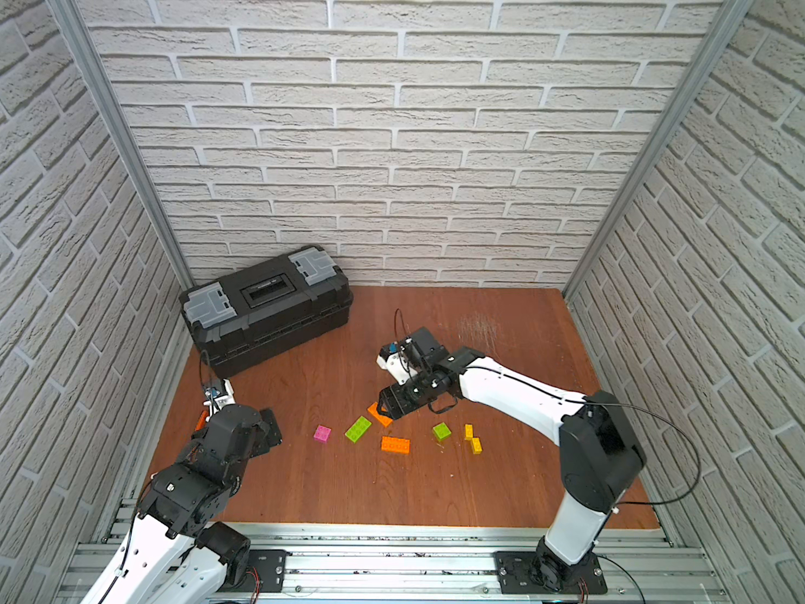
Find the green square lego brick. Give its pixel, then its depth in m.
(441, 432), 0.927 m
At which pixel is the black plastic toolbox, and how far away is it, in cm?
(239, 329), 92.6 cm
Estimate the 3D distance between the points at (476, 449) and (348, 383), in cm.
34.9
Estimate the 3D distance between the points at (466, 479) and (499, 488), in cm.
7.2
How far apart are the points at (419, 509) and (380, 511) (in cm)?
8.2
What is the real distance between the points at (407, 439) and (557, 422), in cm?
46.5
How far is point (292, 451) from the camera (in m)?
0.911
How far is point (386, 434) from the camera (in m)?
0.936
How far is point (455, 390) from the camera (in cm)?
65.4
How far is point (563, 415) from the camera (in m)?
0.500
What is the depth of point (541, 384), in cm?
56.0
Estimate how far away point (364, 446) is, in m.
0.917
